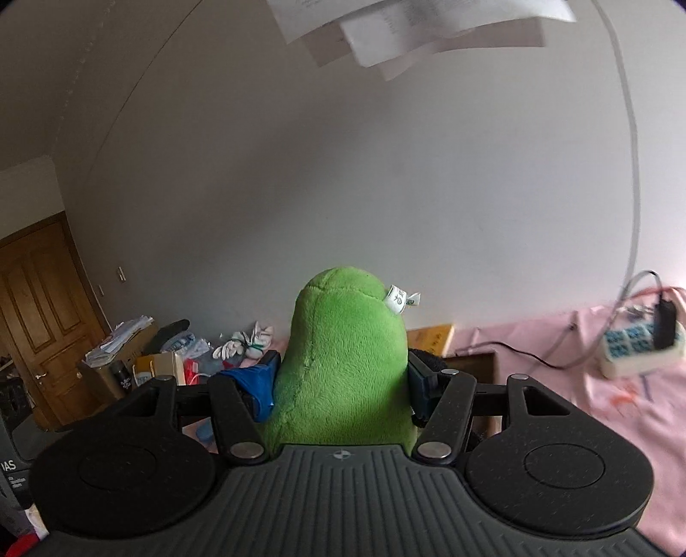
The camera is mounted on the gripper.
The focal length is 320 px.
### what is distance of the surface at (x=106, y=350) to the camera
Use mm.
Roughly 962 millimetres.

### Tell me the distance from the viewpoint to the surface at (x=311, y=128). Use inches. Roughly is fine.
Roughly 26 inches.

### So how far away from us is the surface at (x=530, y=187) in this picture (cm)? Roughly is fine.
Roughly 51 centimetres.

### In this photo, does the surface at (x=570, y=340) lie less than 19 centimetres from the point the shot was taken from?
No.

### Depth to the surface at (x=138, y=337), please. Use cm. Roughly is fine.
Roughly 110 centimetres.

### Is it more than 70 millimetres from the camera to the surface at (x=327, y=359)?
Yes.

